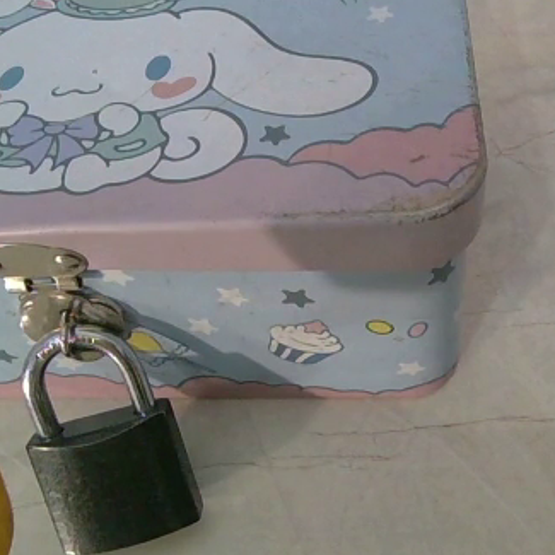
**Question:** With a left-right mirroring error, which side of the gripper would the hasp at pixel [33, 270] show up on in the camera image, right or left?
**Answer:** Right

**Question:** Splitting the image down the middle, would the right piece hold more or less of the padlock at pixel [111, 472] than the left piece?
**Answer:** Less

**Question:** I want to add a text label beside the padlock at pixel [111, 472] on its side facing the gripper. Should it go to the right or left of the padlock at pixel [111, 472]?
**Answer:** Right

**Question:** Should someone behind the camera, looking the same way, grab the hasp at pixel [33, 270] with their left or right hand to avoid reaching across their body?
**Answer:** Left

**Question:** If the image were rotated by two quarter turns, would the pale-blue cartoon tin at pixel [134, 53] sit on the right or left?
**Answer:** Right

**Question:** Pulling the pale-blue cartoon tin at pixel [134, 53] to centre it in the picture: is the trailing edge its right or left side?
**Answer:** Left

